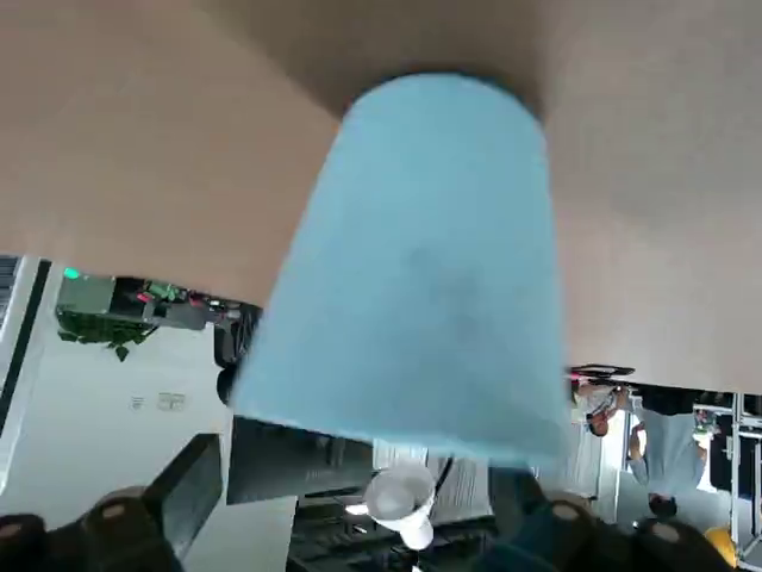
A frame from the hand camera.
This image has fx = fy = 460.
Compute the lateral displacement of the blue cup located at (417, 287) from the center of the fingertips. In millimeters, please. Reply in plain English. I need to move sideways to line up with the blue cup located at (417, 287), and the move is 15 millimeters to the right.
